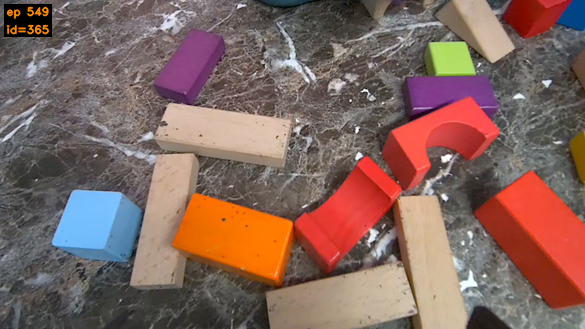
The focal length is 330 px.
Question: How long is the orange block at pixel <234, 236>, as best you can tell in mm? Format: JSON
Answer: {"estimate_mm": 61}

